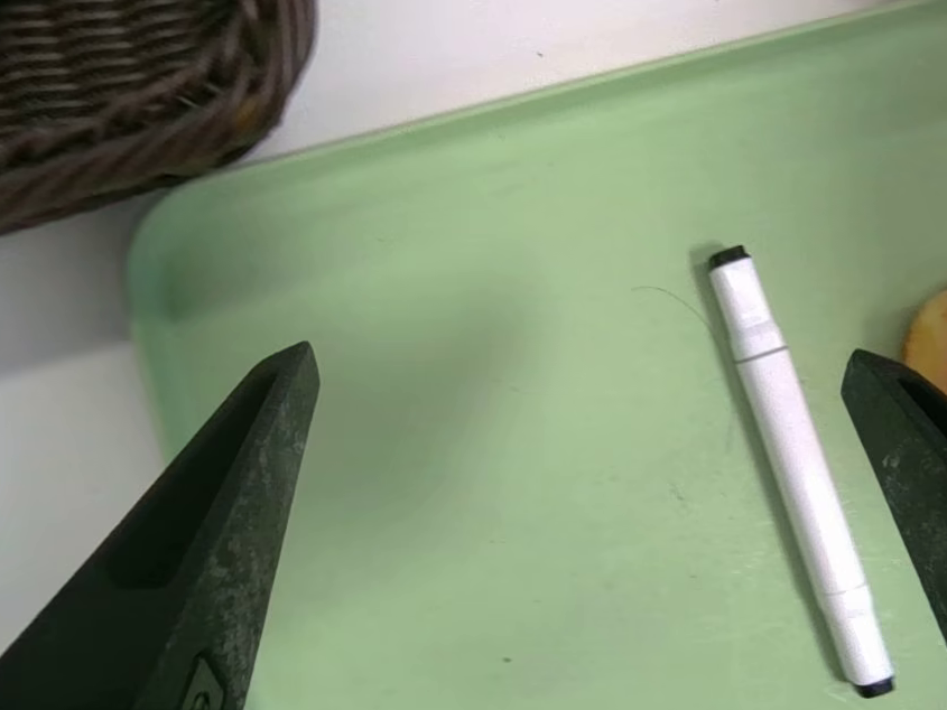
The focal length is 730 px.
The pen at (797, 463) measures 17 mm across.
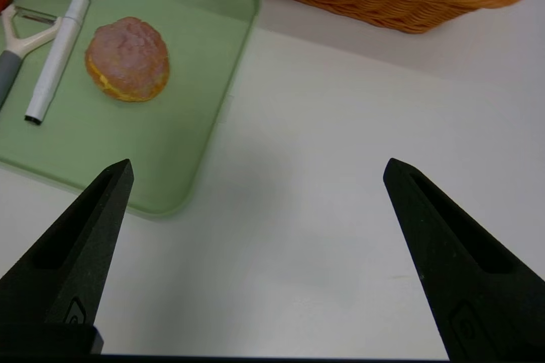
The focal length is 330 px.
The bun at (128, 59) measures 74 mm across.
